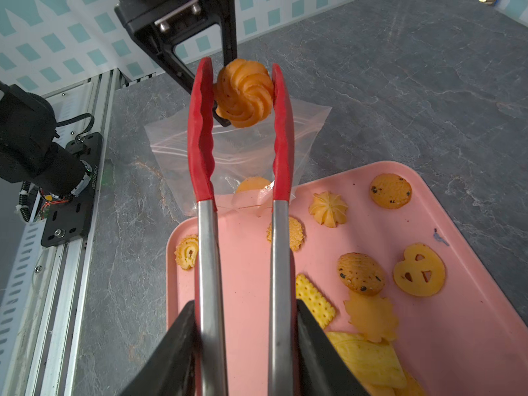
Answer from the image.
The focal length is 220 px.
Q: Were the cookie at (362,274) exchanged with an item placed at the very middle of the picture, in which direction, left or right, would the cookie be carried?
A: left
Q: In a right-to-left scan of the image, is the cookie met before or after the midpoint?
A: before
